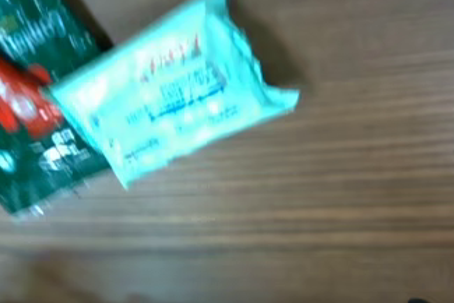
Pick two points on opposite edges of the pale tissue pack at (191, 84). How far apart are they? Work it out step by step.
Physical span ≈ 10.6 cm
Edges: (94, 147), (250, 48)
Span in pixels = √((250 − 94)² + (147 − 48)²) = 185 px
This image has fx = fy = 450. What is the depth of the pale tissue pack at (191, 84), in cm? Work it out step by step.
Distance from the camera = focal length × physical span / span in pixels = 450 × 10.6 / 185 = 25.8 cm
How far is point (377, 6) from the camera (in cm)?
22.6
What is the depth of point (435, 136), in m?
0.261
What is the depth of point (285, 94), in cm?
24.6
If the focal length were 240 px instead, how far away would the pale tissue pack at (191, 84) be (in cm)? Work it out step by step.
Distance from the camera = focal length × physical span / span in pixels = 240 × 10.6 / 185 = 13.8 cm
